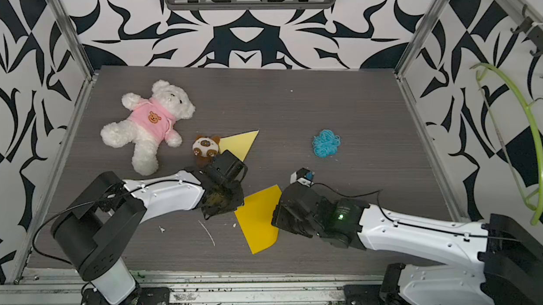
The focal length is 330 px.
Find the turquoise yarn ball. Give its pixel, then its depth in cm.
(325, 144), 99.9 cm
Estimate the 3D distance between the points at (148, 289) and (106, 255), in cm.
38.6
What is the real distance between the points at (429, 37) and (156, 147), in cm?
96.9
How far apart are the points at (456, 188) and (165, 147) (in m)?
0.880
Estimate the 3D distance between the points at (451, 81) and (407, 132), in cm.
20.1
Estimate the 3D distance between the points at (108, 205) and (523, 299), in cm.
57.1
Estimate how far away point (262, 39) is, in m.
1.159
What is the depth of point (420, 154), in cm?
102.1
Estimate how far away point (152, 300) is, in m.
0.750
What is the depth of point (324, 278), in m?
0.810
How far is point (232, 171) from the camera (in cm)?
73.8
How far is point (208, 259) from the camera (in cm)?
82.1
